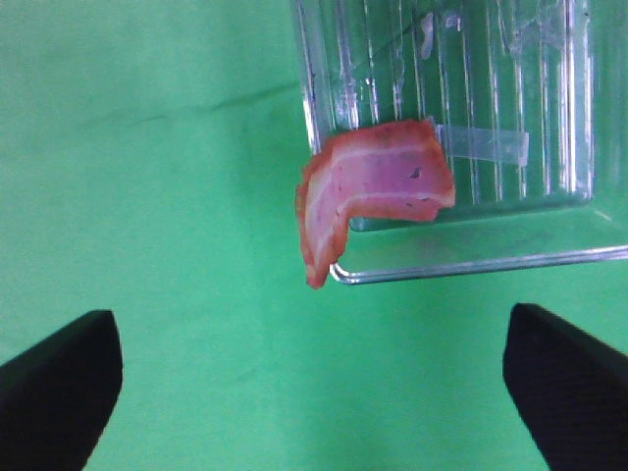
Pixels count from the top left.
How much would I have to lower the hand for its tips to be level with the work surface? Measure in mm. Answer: 133 millimetres
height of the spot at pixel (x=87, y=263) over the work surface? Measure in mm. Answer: 0 millimetres
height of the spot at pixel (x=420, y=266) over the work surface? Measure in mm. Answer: 46 millimetres
